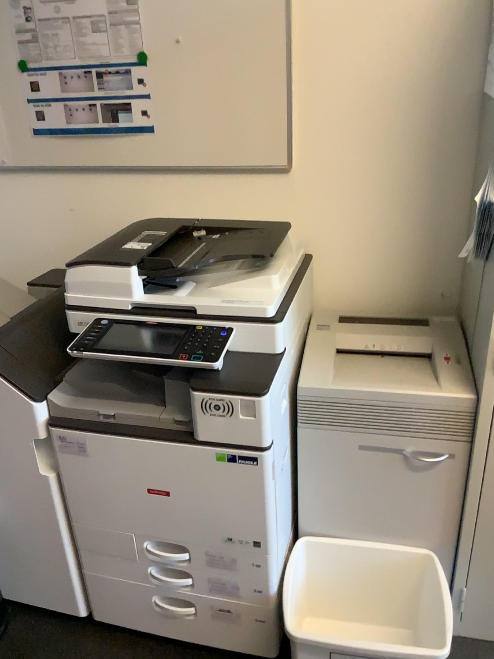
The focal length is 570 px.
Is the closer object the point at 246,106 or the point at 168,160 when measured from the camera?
the point at 246,106

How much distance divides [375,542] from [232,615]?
0.45 meters

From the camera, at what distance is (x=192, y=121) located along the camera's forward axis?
1.70 metres

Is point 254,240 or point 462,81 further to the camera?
point 254,240

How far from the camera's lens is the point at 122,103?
1718 mm

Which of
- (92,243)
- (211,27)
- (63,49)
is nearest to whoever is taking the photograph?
(211,27)

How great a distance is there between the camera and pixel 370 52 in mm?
1535

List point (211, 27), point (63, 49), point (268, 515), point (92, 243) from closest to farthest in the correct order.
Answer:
1. point (268, 515)
2. point (211, 27)
3. point (63, 49)
4. point (92, 243)

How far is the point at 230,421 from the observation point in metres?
1.30

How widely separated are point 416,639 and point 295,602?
0.37 meters

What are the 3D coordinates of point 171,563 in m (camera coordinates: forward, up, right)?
(1.57, -0.64, -0.21)

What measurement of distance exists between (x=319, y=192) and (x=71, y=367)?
0.89 m

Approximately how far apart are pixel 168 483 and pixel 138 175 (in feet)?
3.18

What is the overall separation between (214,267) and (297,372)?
37 cm

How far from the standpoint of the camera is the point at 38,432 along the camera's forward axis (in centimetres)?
149

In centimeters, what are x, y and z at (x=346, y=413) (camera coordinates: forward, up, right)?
(149, -22, 26)

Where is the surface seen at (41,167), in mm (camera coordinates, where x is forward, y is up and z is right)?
(1880, 533, -678)

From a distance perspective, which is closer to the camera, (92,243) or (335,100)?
(335,100)

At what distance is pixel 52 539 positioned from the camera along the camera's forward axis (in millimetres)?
1654

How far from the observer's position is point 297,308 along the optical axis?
1.50m

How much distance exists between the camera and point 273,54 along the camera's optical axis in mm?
1576

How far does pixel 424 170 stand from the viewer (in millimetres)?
1640

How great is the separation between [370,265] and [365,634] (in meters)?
1.08
